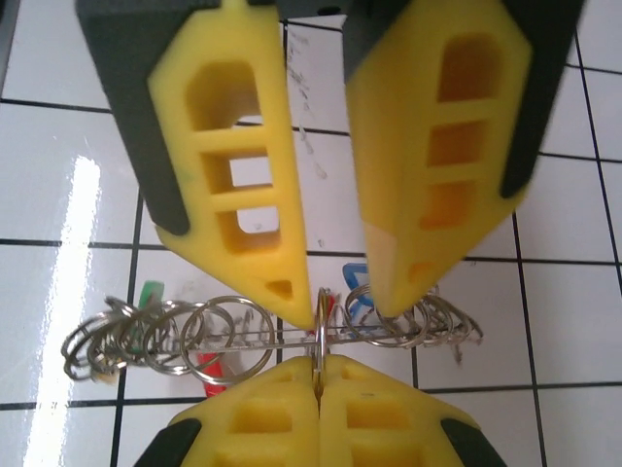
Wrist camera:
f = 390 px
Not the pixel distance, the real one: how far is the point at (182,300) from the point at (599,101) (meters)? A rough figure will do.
about 0.43 m
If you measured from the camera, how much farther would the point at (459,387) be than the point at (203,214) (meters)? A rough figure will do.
about 0.22 m
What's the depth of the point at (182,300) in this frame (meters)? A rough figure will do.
about 0.26 m
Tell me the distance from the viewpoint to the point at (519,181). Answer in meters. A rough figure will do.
about 0.07 m
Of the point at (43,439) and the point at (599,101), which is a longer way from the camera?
the point at (599,101)
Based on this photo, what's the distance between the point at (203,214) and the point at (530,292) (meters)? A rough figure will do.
about 0.32 m
